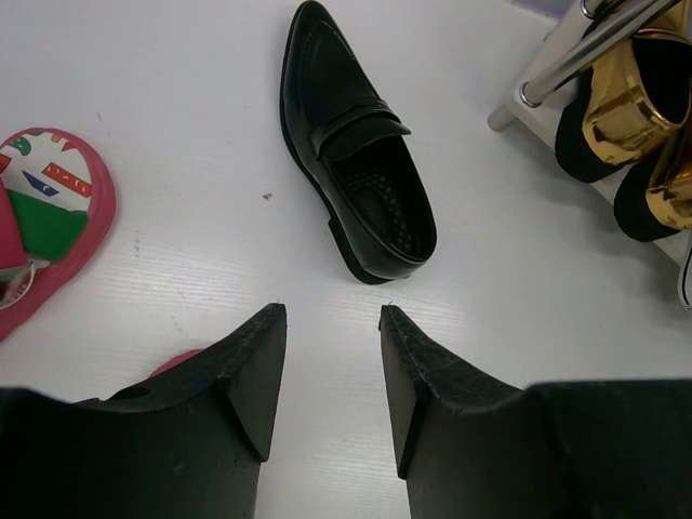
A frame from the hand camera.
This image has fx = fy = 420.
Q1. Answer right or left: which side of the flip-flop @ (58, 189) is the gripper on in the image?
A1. right

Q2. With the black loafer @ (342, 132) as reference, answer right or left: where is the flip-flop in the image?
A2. left

